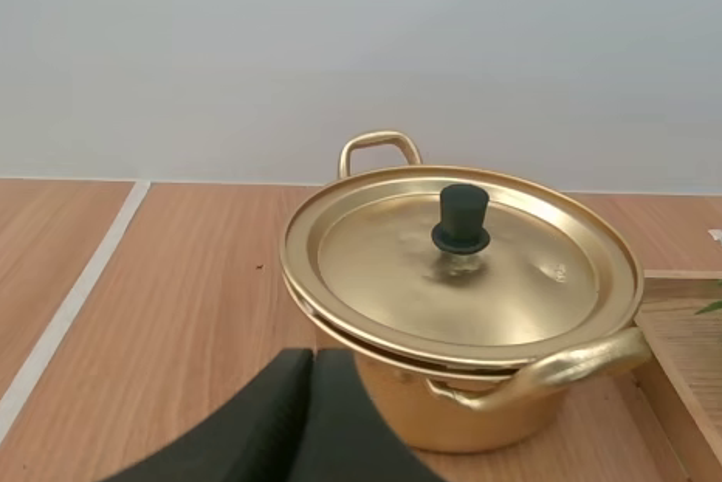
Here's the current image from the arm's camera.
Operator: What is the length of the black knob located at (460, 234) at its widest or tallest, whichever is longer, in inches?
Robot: 1.3 inches
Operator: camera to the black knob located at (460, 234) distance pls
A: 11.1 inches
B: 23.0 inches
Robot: A
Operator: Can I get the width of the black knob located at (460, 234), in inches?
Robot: 0.8 inches
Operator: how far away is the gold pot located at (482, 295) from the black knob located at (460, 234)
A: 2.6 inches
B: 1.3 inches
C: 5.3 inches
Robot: B
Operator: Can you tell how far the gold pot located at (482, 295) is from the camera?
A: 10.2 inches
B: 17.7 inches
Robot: A
